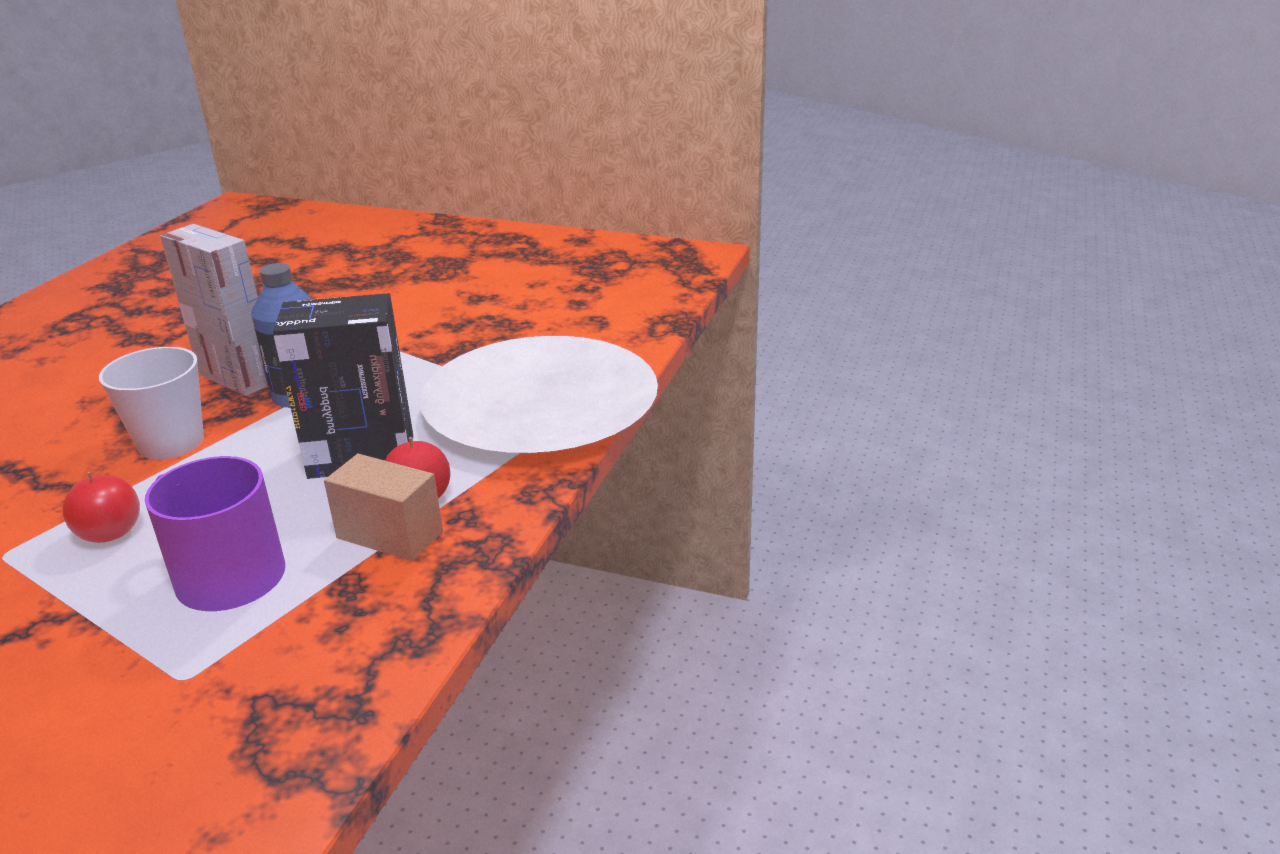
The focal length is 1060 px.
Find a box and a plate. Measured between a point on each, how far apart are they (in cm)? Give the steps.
Box: at (217, 305), depth ≈ 111.6 cm
Plate: at (538, 394), depth ≈ 114.1 cm
Difference across the image ≈ 34.7 cm
Depth difference = 114.1 − 111.6 = 2.5 cm
Straight-line distance = √(difference across the image² + depth difference²) = √(34.7² + 2.5²) = 34.8 cm
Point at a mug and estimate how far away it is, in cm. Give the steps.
Position in the image: (220, 542)
Edge pixels: (194, 461), (242, 605)
Size in pixels = √((242 − 194)² + (605 − 461)²) = 152 px
Real size ≈ 12.8 cm
Distance from the camera = focal length × real size ÷ size in pixels = 1060 × 12.8 ÷ 152 = 89.3 cm
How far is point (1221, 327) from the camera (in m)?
2.657
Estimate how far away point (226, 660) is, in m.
0.812
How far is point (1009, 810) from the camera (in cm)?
144.7
